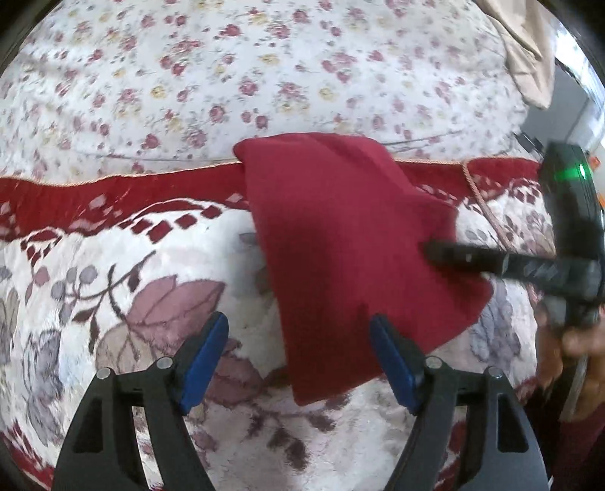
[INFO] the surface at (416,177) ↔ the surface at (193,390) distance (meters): 0.440
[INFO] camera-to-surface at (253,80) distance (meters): 0.266
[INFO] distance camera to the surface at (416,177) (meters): 0.372
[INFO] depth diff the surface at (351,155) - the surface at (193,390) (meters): 0.155
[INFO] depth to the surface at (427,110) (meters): 0.344
